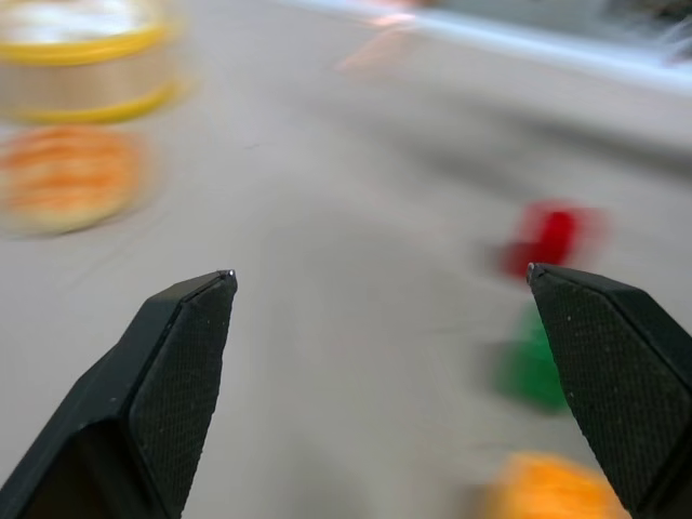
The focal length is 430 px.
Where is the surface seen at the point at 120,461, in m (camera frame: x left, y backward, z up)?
(0.031, -0.057, -0.027)

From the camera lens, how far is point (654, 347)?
0.06 m

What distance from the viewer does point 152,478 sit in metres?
0.06

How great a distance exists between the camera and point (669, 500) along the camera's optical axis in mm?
62

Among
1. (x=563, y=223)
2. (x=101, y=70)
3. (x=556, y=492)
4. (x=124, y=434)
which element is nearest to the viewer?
(x=124, y=434)

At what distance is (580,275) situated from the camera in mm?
89

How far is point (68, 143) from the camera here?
0.28 m

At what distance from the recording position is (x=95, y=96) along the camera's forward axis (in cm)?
34.3

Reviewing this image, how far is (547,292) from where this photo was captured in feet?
0.31

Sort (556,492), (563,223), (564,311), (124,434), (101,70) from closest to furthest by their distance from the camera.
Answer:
(124,434)
(564,311)
(556,492)
(563,223)
(101,70)

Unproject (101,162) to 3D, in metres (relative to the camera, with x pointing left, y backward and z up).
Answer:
(0.162, -0.280, 0.065)

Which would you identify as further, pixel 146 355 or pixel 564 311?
pixel 564 311

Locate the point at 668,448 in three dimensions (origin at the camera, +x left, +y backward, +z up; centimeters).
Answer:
(-4.6, -6.0, -2.7)

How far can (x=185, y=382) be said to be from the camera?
71mm

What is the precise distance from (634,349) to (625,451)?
1.7cm

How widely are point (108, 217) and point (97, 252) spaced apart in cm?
3.1

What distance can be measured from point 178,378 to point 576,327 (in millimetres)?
74

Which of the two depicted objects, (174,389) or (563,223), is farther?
(563,223)

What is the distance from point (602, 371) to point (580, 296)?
15 millimetres

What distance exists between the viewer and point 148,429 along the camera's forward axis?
60mm

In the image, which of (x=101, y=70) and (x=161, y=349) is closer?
(x=161, y=349)
